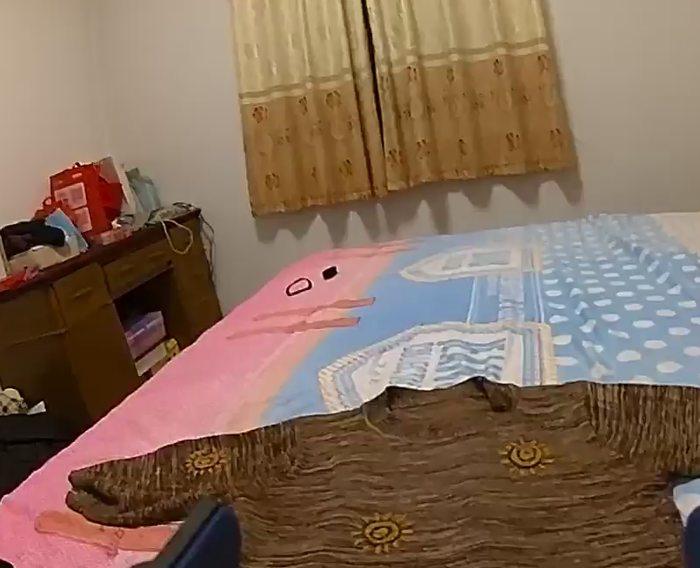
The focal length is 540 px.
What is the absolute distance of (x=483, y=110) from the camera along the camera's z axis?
2.208 meters

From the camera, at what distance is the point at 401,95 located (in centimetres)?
226.6

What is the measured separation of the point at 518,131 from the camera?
2188 millimetres

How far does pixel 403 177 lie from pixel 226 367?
65.60 inches

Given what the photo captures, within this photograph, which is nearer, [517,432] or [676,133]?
[517,432]

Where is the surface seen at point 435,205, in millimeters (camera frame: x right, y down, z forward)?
(384, -366, 2430)

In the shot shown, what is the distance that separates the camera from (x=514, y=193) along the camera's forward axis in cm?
232.1

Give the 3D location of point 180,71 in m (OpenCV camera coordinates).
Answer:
(-0.923, -1.117, 2.557)

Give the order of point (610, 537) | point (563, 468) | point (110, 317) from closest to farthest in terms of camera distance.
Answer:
point (610, 537)
point (563, 468)
point (110, 317)

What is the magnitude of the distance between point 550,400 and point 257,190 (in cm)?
222.0

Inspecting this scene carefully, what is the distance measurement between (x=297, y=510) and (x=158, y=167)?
2.615 meters

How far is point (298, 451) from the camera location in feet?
1.856

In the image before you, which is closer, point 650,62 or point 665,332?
point 665,332

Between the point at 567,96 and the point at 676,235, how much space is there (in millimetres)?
1248

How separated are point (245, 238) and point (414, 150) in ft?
3.171

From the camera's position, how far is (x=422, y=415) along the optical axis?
58.8 cm

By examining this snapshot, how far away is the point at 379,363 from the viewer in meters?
0.770

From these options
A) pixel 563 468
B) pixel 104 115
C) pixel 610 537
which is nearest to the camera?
pixel 610 537

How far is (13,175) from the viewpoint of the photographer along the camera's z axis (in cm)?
210.8

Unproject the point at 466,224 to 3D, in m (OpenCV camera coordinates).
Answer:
(0.529, -0.280, 2.416)

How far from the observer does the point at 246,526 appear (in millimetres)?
443

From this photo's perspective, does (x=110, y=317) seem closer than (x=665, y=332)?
No

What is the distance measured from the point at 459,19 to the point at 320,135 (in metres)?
0.814
